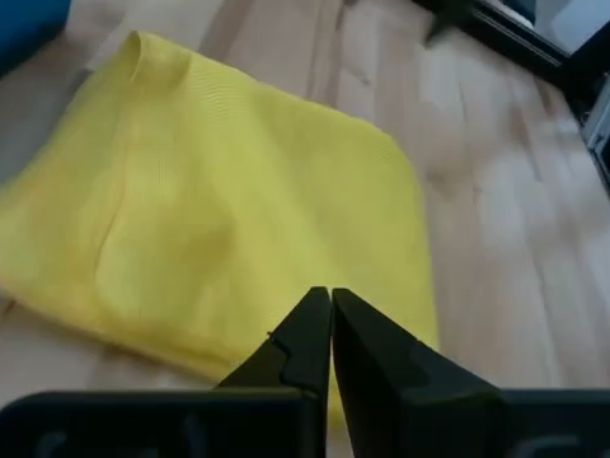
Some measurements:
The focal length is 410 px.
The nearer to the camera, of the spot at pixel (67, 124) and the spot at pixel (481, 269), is the spot at pixel (67, 124).
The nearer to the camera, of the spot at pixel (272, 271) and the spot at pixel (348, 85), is the spot at pixel (272, 271).
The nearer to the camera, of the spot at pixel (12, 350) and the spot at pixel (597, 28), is the spot at pixel (12, 350).
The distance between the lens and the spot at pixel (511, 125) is 16 inches.
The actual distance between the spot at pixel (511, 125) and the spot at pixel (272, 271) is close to 13 inches.
